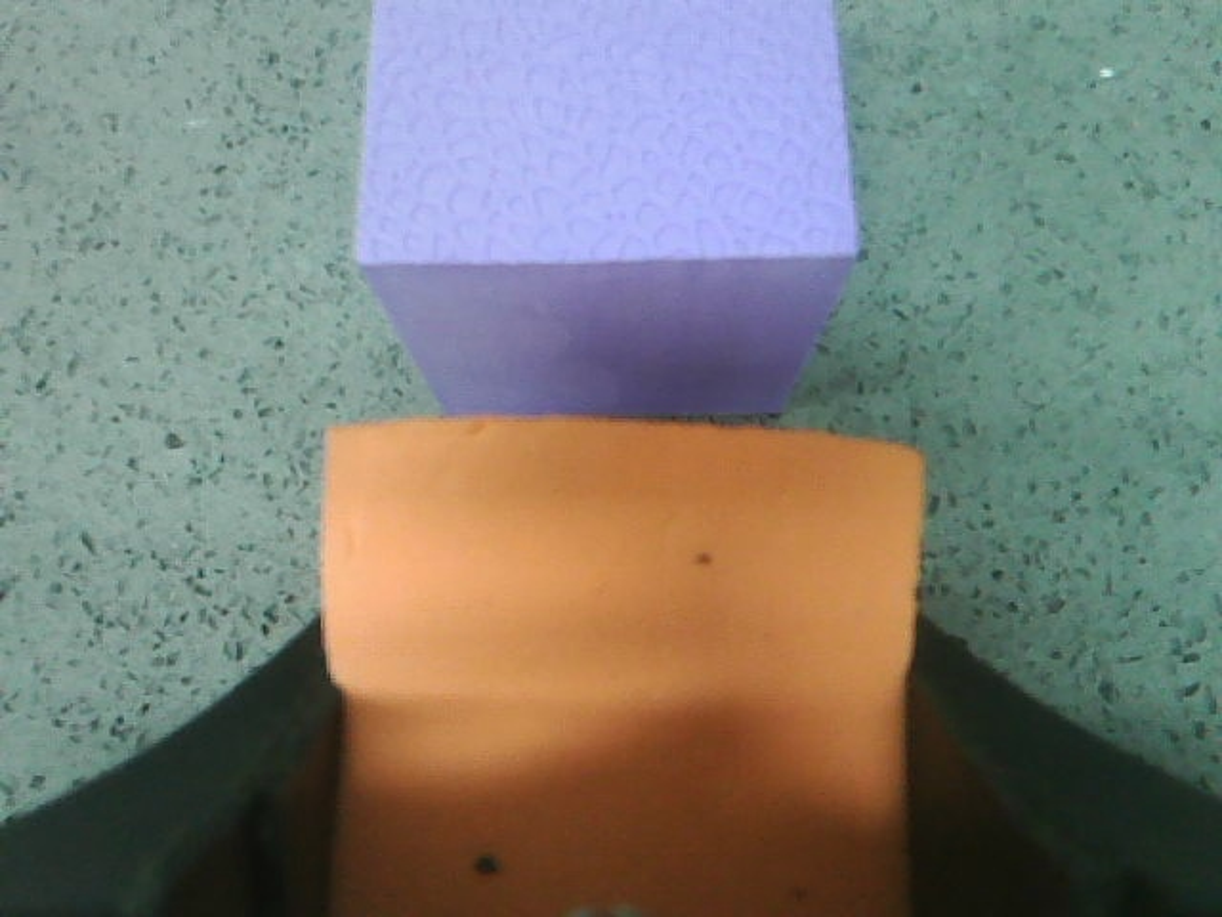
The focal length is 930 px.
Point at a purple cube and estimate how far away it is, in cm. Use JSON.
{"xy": [608, 228], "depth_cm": 11.1}
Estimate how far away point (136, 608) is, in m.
0.159
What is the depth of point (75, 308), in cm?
17.7
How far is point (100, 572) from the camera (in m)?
0.161
